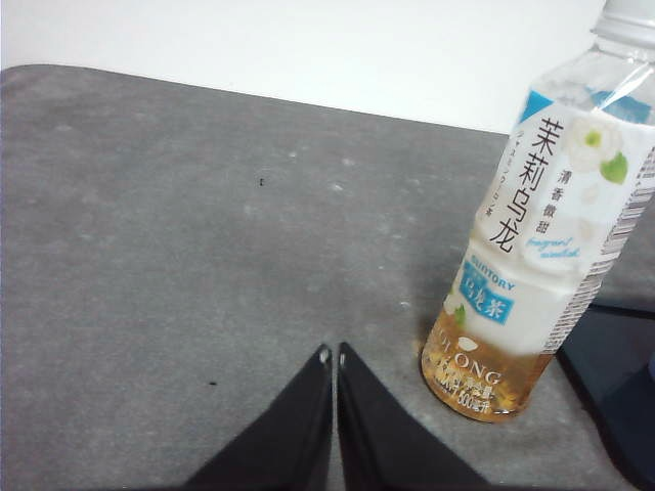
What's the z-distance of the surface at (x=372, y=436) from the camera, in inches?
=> 3.1
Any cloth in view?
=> No.
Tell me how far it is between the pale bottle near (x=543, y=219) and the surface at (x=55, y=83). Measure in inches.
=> 24.5
